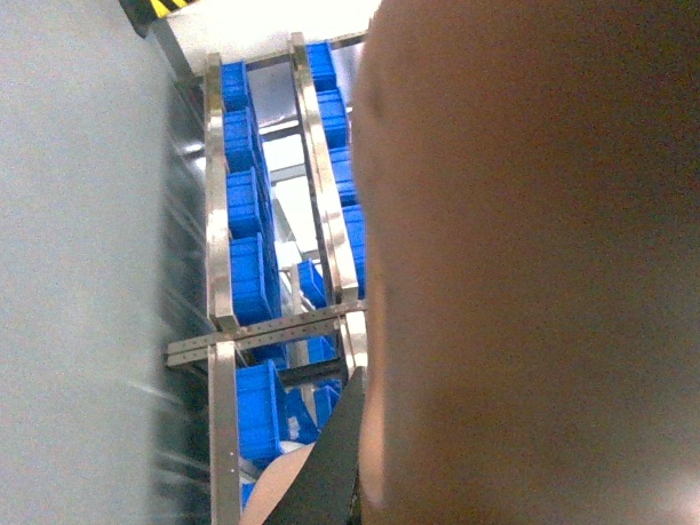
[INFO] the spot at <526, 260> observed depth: 4 cm
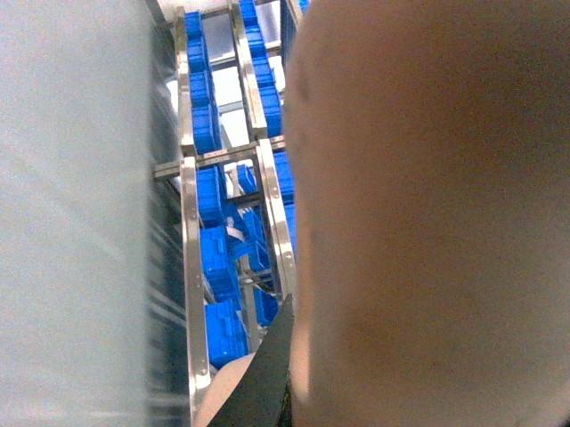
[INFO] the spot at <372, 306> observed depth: 5 cm
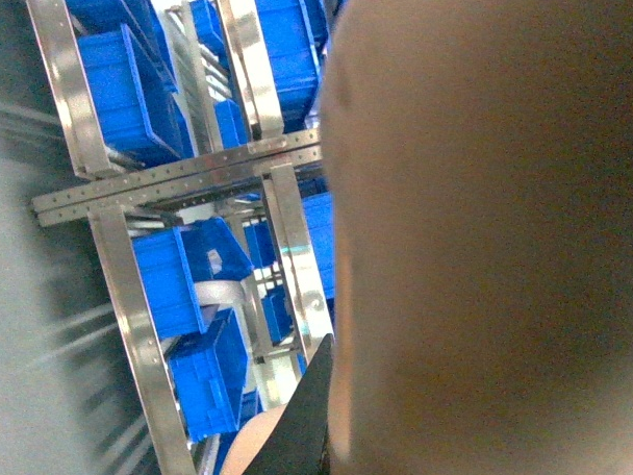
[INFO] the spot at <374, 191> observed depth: 5 cm
